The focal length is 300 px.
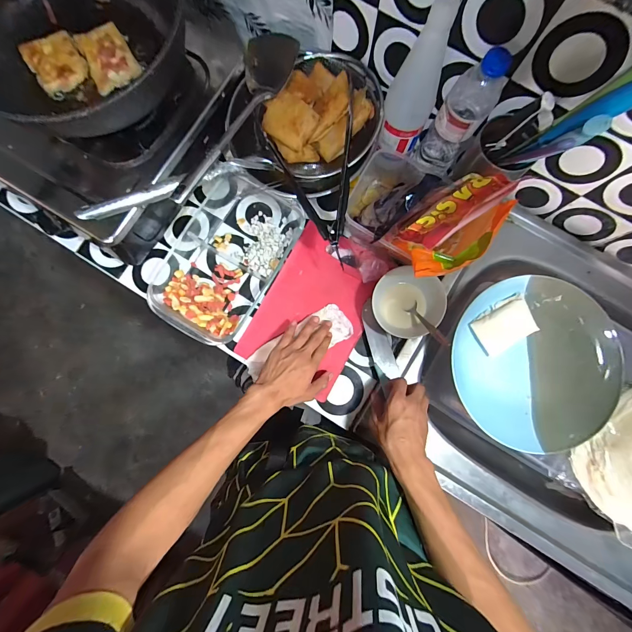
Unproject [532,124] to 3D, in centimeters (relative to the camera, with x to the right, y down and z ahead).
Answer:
(29.6, -26.2, 41.3)

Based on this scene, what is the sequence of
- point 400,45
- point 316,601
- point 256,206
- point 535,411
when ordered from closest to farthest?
point 316,601 → point 400,45 → point 535,411 → point 256,206

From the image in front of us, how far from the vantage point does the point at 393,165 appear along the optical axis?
1.809 feet

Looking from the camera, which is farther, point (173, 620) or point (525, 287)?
point (525, 287)

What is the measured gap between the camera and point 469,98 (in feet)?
1.283

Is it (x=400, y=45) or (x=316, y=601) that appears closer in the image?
(x=316, y=601)

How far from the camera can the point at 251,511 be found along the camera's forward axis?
35.6 cm

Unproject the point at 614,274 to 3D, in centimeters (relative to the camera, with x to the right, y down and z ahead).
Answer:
(53.0, -7.4, 53.7)

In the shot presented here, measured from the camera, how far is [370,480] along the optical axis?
0.354 meters

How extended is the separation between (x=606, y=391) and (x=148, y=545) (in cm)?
63.2

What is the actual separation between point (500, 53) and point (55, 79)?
0.581 m

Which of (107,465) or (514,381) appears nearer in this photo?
(514,381)

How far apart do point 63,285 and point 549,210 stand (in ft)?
6.072

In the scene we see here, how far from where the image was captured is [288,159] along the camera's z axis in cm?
50.5

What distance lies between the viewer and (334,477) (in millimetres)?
367

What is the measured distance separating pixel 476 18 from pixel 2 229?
2058mm

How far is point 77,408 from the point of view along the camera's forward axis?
4.548ft

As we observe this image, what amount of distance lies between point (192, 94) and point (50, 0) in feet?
0.740

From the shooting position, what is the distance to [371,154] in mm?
479

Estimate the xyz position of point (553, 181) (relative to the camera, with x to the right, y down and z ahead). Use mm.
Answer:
(371, -211, 472)

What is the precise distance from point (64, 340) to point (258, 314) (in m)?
1.397

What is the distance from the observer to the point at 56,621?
22.1cm

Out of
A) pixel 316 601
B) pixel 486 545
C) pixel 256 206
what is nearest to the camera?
pixel 316 601
